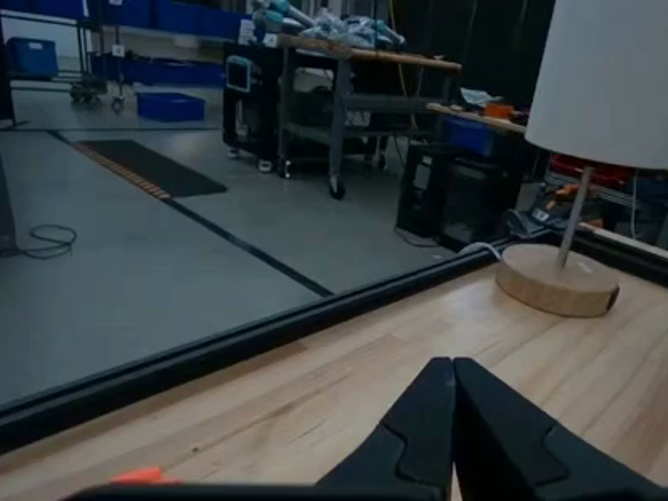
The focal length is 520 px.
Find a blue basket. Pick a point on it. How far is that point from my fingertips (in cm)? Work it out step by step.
Where the fingertips would meet: at (456, 385), depth ~ 11.0 cm
Blue basket: at (171, 106), depth ~ 478.6 cm
Ahead = object depth - fingertip depth = 478.6 - 11.0 = 467.6 cm
Right of the fingertips ~ -220.5 cm
Down from the fingertips ~ -175.4 cm
Total distance = sqrt(ahead**2 + right**2 + down**2) = sqrt(467.6**2 + (-220.5)**2 + (-175.4)**2) = 545.9 cm
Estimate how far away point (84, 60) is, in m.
4.53
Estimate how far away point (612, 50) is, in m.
0.47
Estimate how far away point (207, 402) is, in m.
0.35
